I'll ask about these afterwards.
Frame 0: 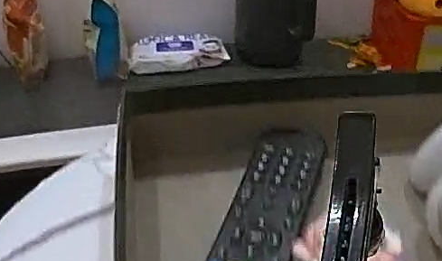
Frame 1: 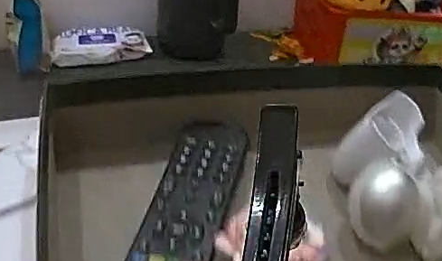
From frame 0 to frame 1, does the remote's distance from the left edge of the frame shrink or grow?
shrink
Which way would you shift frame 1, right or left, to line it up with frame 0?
right
